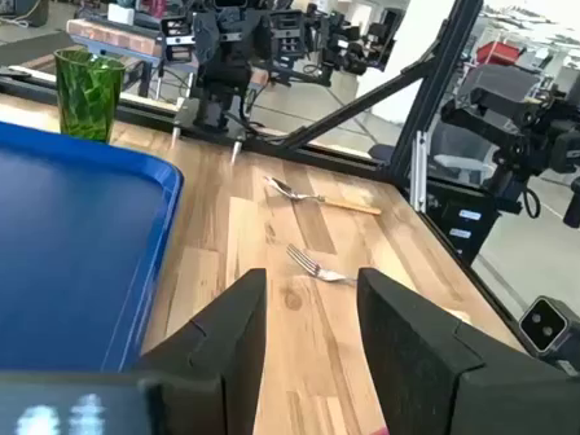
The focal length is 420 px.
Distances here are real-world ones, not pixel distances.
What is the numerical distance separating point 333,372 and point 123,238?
0.776 feet

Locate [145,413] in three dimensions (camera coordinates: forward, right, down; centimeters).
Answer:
(3.5, -1.2, 1.7)

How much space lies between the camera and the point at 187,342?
6.6cm

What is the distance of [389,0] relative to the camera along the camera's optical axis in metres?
4.384

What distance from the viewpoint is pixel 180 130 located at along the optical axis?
28.10 inches

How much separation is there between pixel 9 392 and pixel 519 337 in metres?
0.507

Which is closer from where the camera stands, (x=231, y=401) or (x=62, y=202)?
(x=231, y=401)

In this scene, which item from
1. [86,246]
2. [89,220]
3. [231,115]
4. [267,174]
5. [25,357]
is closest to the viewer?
[25,357]

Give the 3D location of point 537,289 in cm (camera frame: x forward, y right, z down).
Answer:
(266.0, 155.7, 45.1)

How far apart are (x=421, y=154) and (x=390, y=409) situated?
0.733 meters

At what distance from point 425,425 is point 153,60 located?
5.941 ft

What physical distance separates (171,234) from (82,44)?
157.7 cm

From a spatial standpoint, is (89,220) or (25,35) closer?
(89,220)

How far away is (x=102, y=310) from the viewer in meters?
0.319

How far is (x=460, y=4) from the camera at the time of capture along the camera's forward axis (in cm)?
69.0

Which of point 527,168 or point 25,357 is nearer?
point 25,357

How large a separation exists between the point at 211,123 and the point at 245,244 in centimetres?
33.5

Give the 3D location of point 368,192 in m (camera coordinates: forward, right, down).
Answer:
(0.743, 0.137, -0.045)

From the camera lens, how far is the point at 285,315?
0.381 meters

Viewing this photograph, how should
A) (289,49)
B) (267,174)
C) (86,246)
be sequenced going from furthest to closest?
(267,174) > (289,49) > (86,246)

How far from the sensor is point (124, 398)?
3.5 cm

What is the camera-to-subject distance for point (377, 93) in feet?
2.396

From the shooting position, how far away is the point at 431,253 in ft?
1.931
